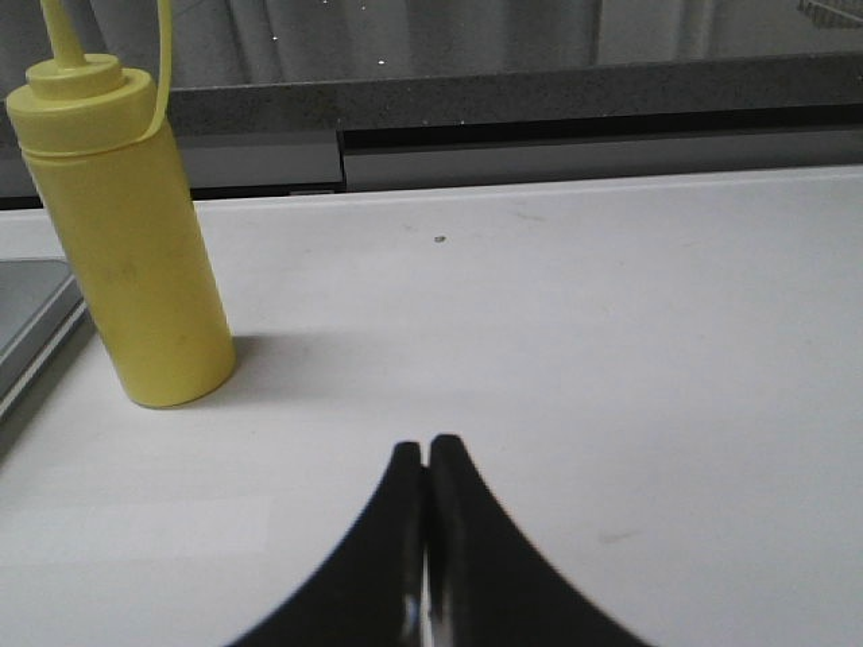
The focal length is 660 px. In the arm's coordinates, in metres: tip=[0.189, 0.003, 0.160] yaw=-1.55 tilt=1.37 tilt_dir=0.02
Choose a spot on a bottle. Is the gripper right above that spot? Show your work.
Bottle: at (128, 256)
Going straight down, the gripper lands: below the picture
Error right in the picture ≈ -0.139 m
Error up in the picture ≈ 0.185 m
Picture right, in the arm's axes = (cos(yaw), sin(yaw)) = (cos(-1.55), sin(-1.55)) = (0.021, -1.000)
Picture up, in the arm's axes = (-sin(yaw), cos(yaw)) = (1.000, 0.021)
Move = error right × picture right + error up × picture up = -0.139 × (0.021, -1.000) + 0.185 × (1.000, 0.021) = (0.182, 0.143) m
New position = tip + move = (0.189, 0.003) + (0.182, 0.143) = (0.371, 0.146) m
Distance to move = √(0.182² + 0.143²) = 0.231 m
Lined up (within 0.02 m)? 0.231 ≥ 0.02, so no
